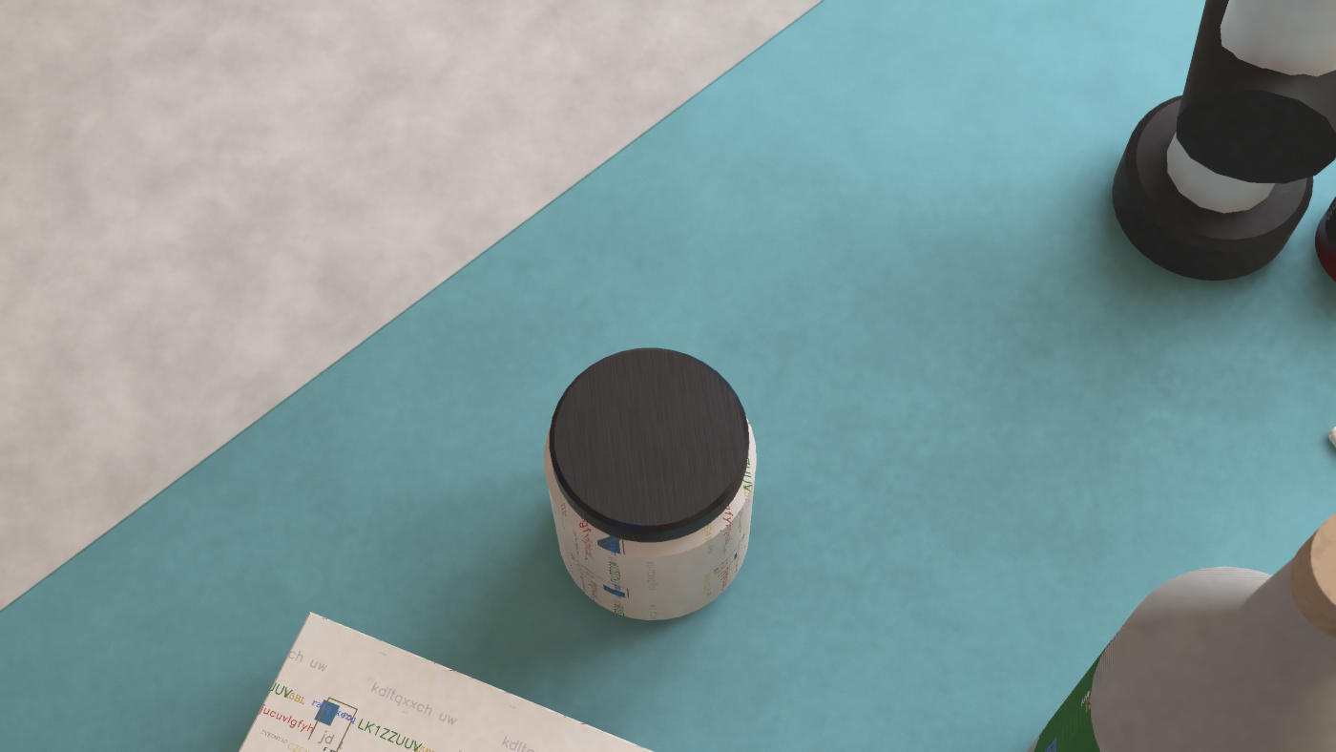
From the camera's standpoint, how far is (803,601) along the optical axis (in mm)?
747

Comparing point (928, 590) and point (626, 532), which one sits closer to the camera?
point (626, 532)

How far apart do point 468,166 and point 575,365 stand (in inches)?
37.89

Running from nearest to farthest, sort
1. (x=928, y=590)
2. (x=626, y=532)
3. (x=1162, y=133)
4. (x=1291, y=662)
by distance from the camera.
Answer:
(x=1291, y=662) → (x=626, y=532) → (x=928, y=590) → (x=1162, y=133)

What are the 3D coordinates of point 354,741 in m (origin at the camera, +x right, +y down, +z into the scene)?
(-0.118, 0.138, 0.673)

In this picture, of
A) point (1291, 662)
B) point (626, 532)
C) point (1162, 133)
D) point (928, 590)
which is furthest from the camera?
point (1162, 133)

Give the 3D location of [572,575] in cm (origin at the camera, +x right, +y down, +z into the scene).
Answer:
(-4.0, 8.3, 74.4)

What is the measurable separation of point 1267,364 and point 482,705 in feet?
1.240

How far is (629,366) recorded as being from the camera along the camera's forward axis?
26.62 inches

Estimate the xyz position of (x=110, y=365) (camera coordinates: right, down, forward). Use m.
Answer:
(-0.512, -0.010, 1.639)

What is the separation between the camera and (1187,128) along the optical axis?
72.1 cm

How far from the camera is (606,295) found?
31.83 inches

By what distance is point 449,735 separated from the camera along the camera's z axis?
67.3cm

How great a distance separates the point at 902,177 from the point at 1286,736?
15.33 inches

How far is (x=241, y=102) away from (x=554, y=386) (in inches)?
42.14

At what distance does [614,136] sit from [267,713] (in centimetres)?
112.3

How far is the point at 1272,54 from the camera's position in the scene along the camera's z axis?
68.1 cm

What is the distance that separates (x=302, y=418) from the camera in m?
0.784

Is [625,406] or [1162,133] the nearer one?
[625,406]

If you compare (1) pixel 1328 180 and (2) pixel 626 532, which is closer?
(2) pixel 626 532

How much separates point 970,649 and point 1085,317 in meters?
0.165

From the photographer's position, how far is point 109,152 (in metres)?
1.734

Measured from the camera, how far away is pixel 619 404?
670mm
